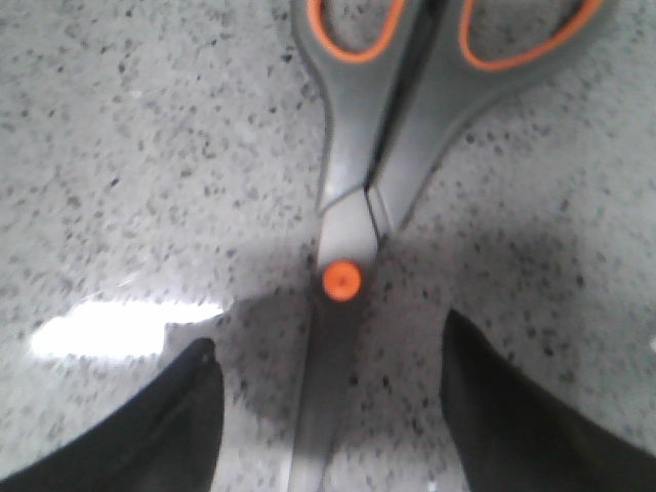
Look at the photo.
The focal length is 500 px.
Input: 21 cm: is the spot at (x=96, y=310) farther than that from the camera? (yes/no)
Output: No.
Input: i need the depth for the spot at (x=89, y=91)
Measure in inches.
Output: 5.4 in, roughly.
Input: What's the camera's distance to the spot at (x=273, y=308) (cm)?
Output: It's about 13.8 cm away.
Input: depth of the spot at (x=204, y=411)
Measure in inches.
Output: About 4.0 in from the camera.
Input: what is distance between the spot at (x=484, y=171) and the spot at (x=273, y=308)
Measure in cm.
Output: approx 6.8 cm
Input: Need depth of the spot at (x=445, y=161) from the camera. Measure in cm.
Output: Roughly 13.6 cm from the viewpoint.
